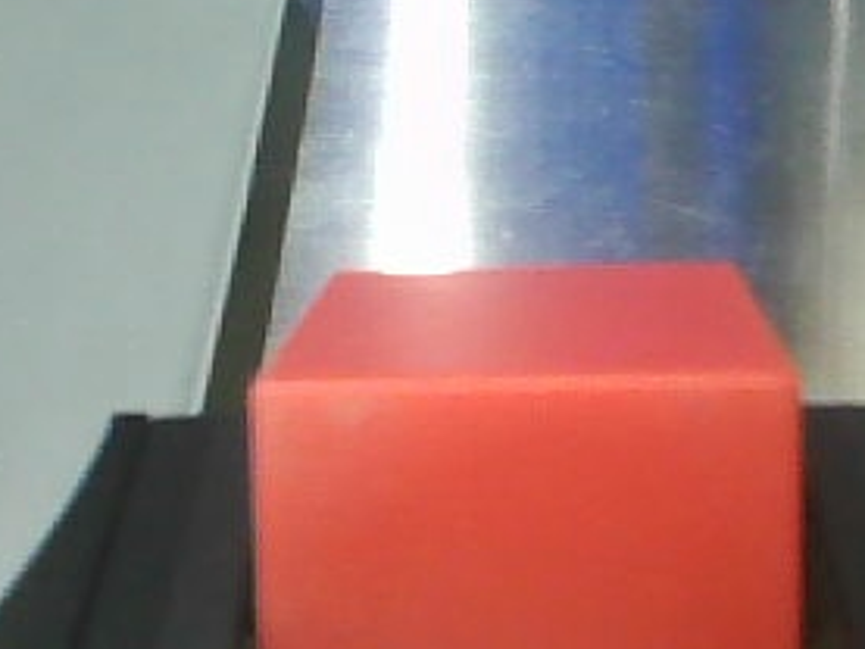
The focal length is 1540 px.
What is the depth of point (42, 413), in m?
0.30
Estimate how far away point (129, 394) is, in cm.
29.8
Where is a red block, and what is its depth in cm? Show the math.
Location: (529, 603)
Edges: (257, 580), (804, 580)
Span in the image = 804 - 257 = 547 px
Physical span: about 3.3 cm
Distance = focal length * physical span / span in the image = 1540 * 3.3 / 547 = 9.3 cm
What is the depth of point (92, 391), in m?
0.30
